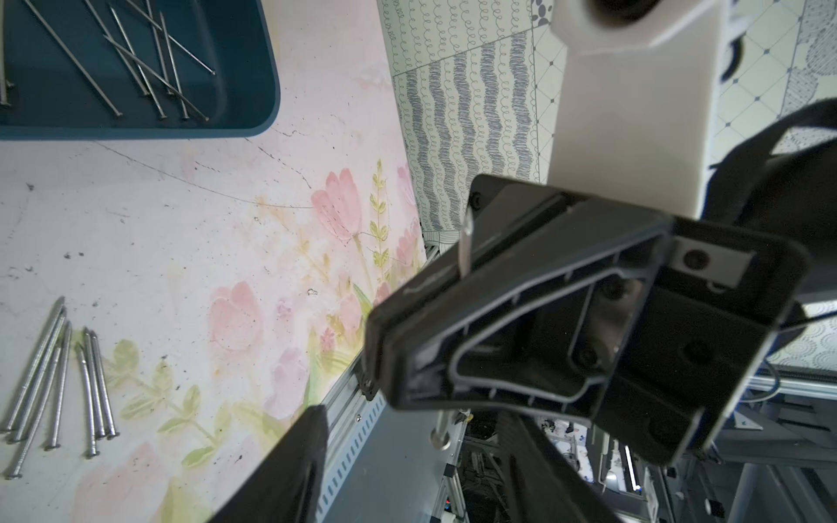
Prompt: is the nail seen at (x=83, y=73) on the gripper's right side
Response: no

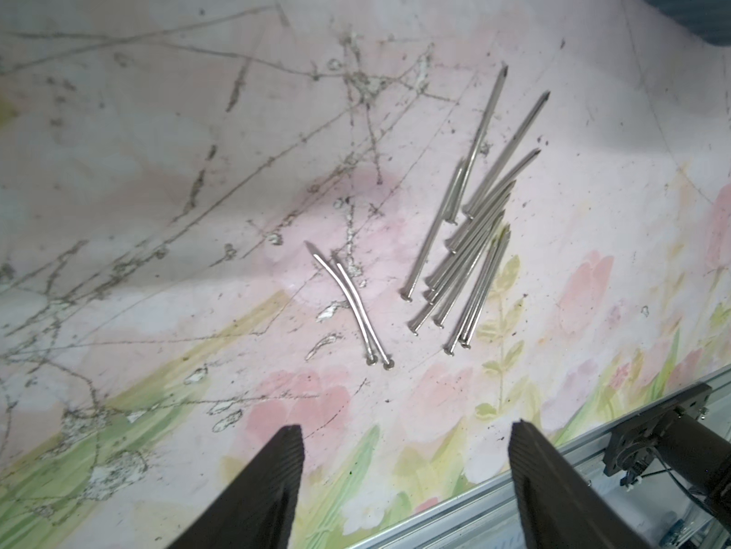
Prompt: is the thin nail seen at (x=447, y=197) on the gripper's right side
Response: yes

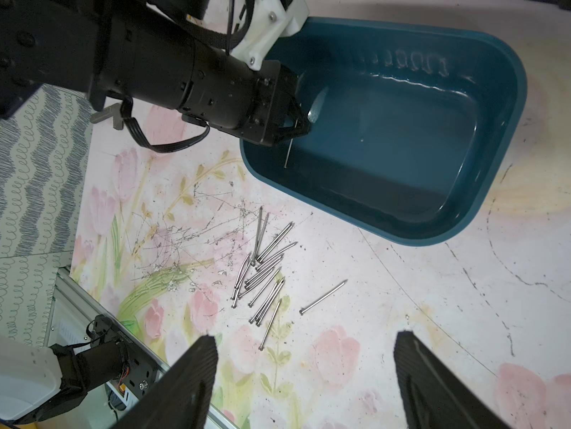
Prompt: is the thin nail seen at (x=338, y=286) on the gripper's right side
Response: yes

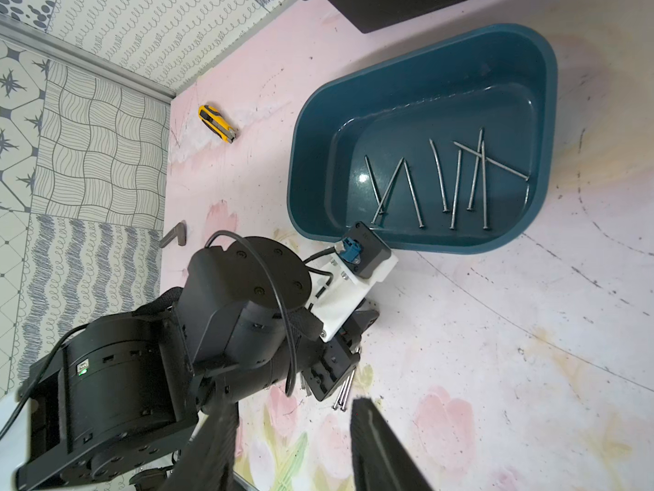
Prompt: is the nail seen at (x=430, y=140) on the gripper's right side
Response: yes

